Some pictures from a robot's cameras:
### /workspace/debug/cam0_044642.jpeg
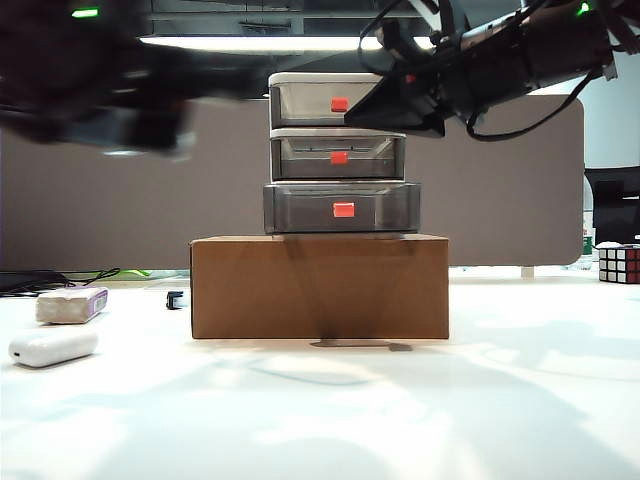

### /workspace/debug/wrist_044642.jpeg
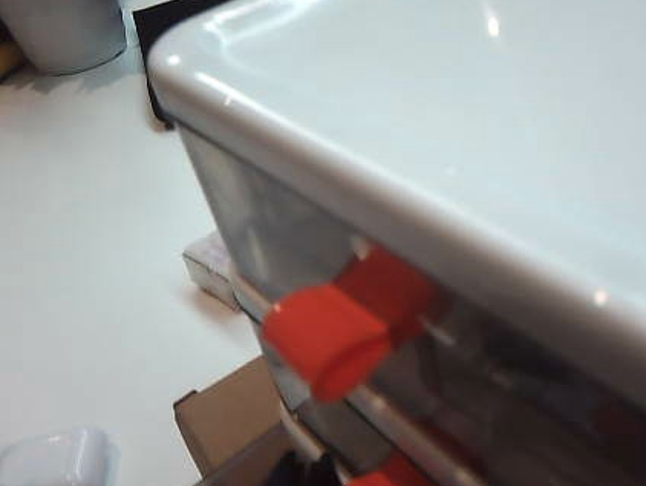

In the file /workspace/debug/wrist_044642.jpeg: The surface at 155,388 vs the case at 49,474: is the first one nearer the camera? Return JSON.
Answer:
{"result": false}
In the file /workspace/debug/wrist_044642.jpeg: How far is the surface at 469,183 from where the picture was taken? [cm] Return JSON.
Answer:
{"result_cm": 7.9}
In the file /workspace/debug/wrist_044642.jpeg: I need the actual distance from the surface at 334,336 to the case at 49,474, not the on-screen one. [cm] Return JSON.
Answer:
{"result_cm": 30.7}
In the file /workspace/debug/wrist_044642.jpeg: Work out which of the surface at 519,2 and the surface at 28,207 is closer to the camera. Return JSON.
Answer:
{"result": "surface at 519,2"}
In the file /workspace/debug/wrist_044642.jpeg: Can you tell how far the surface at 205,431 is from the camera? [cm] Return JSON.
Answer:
{"result_cm": 26.6}
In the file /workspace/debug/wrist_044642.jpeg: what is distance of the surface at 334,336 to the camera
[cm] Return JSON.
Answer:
{"result_cm": 10.2}
